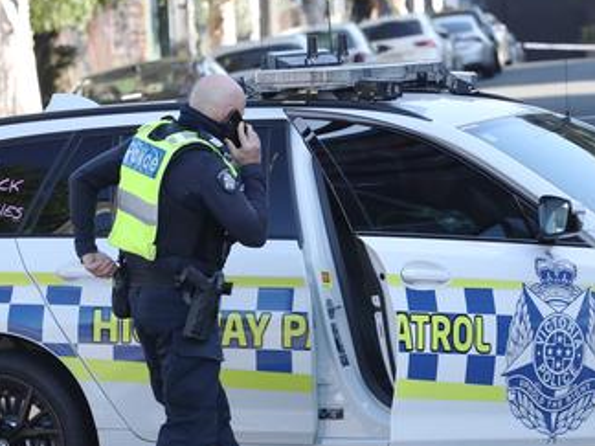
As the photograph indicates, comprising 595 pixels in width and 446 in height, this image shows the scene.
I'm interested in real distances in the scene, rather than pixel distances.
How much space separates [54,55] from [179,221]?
981 inches

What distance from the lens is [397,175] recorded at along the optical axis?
27.0ft

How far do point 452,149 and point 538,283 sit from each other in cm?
65

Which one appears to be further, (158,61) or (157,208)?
(158,61)

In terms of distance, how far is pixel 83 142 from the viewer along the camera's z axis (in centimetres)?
860

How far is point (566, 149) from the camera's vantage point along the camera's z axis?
8.55 metres

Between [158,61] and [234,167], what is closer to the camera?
[234,167]

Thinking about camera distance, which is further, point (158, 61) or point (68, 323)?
point (158, 61)

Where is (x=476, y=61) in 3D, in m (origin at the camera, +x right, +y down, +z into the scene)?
(4.10, -3.70, 53.48)

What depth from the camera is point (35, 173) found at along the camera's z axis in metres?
8.62

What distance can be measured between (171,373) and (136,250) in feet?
1.36

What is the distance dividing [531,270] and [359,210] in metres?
0.72

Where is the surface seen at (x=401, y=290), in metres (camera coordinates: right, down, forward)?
(0.35, 0.23, 7.92)

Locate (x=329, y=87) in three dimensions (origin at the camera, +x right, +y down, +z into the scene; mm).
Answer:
(119, -504, 8677)

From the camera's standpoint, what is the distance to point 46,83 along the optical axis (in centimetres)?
3186

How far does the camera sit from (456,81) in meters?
9.19

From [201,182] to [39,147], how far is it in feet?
4.59

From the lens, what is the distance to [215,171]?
7.43 metres

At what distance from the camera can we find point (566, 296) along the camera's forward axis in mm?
7783

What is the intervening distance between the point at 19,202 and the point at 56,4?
67.9ft

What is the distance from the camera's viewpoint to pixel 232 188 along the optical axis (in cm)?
741
